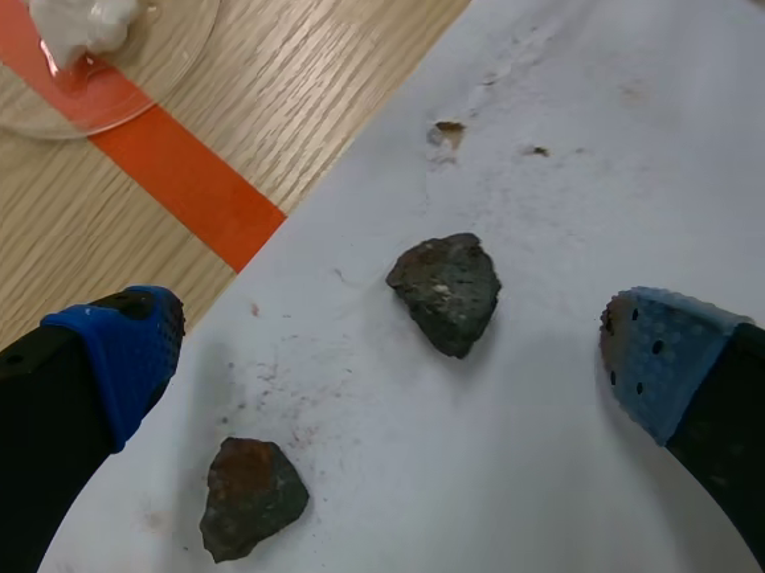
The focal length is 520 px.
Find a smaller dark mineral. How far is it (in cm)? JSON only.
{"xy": [257, 491], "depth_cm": 11.7}
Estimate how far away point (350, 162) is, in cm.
13.5
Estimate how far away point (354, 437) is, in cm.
13.0
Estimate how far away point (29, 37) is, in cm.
14.7
